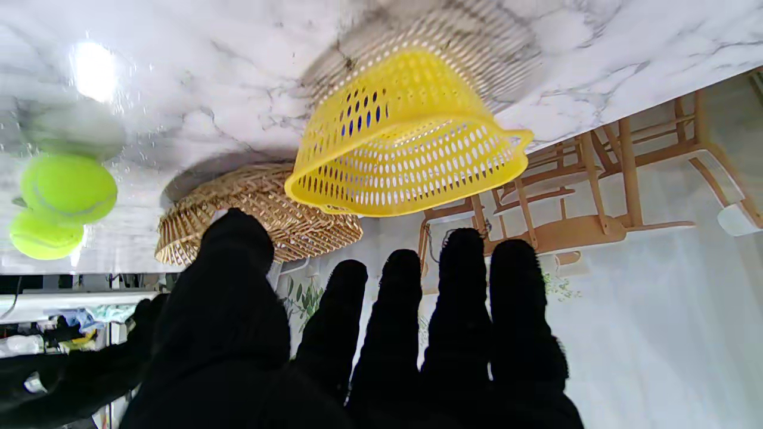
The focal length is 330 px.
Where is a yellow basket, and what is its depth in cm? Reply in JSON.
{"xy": [406, 149], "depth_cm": 32.9}
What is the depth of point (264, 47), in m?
0.199
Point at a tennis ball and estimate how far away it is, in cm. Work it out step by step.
Pixel: (67, 182)
Opposite edges: (63, 224), (73, 155)
Span in pixels = sqrt((73 - 63)^2 + (224 - 155)^2) = 70 px
Actual span ≈ 6.0 cm
Distance = focal length * actual span / span in pixels = 330 * 6.0 / 70 = 28.3 cm
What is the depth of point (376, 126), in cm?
18.0
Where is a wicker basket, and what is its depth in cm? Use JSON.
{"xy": [311, 233], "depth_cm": 52.0}
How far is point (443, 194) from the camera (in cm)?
32.2
